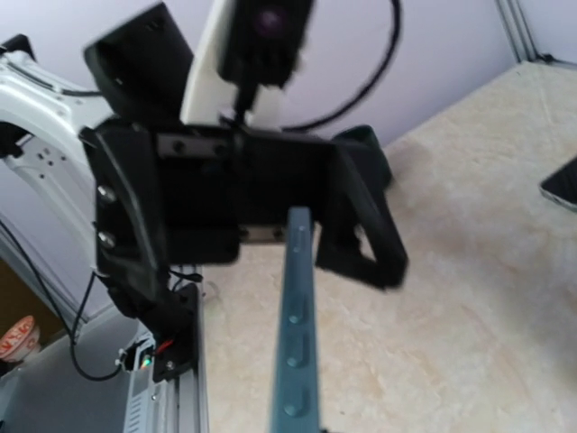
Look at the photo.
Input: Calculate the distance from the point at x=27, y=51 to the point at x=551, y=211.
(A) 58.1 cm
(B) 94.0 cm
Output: A
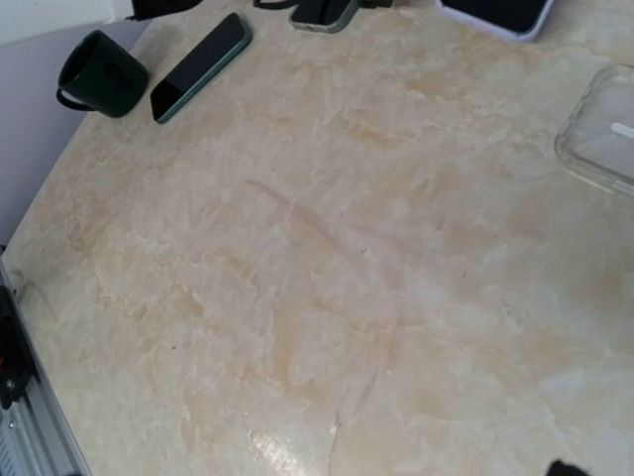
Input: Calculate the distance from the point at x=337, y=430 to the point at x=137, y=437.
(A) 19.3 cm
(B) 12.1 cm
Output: A
